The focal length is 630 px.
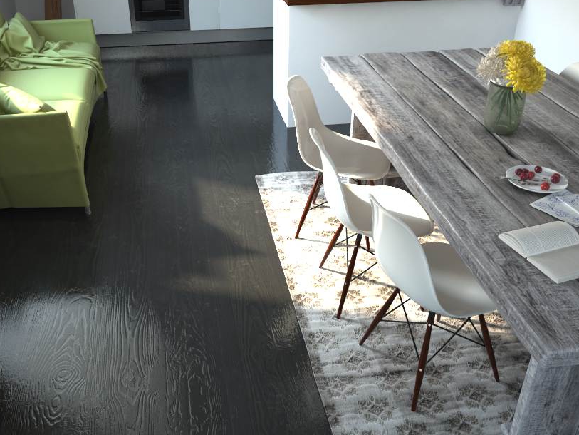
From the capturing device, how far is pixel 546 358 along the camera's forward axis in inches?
60.2

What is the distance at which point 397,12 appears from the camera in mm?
4368

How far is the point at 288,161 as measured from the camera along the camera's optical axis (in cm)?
416

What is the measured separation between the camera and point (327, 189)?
2645 mm

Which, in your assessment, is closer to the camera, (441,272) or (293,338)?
(441,272)

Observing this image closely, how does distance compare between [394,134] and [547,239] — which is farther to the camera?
[394,134]

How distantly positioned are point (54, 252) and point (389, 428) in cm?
191

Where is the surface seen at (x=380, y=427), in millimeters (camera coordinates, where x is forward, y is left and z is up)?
(2286, -328, -755)

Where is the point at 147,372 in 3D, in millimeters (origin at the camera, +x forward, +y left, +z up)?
(2502, 569, -618)

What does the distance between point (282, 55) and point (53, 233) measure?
2.15 meters

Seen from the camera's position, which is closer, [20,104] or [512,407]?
[512,407]

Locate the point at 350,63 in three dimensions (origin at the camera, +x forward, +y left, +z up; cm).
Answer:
(343, -33, 83)

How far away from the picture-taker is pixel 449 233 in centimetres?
201

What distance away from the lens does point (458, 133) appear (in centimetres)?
262

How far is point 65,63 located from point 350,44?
201cm

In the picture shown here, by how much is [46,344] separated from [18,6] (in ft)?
17.2

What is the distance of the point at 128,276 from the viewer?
3048mm

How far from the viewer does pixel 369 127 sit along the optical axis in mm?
2752

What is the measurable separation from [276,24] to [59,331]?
2.95 meters

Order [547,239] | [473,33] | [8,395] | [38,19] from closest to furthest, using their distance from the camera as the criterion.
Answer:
[547,239] → [8,395] → [473,33] → [38,19]

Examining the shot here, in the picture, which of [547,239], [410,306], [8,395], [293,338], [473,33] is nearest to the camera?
[547,239]

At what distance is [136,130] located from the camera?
15.0 feet

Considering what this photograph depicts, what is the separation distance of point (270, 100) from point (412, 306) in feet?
8.93
